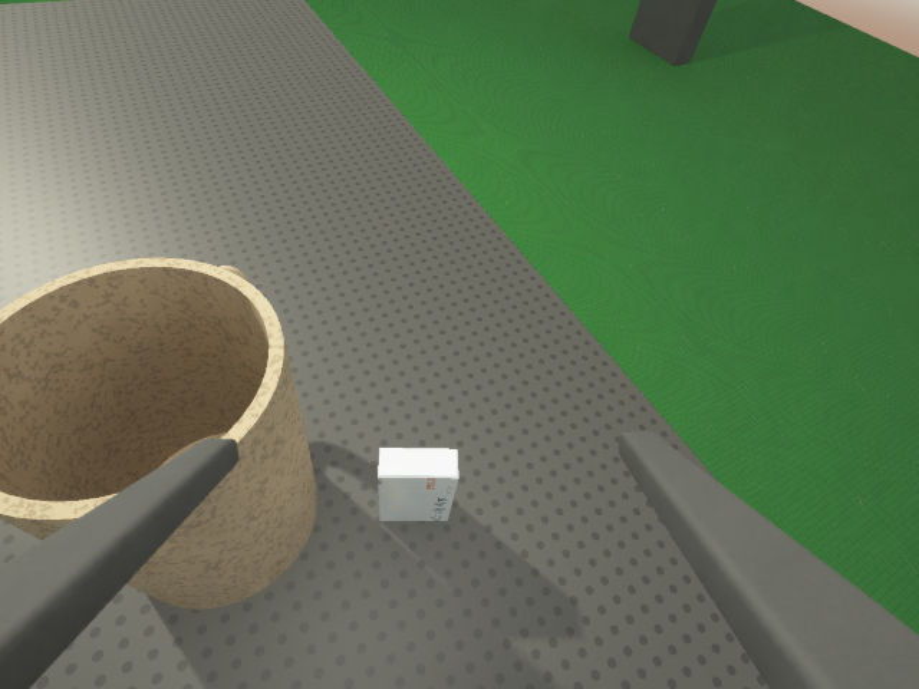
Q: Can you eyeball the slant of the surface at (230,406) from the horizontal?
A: 88 degrees
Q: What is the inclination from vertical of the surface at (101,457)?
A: 2 degrees
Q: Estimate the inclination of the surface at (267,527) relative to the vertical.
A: 2 degrees
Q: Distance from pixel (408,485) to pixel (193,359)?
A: 103 millimeters
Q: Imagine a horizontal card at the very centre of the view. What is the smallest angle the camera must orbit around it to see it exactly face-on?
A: 39 degrees
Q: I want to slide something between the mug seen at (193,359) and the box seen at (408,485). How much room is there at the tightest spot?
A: 28 millimeters
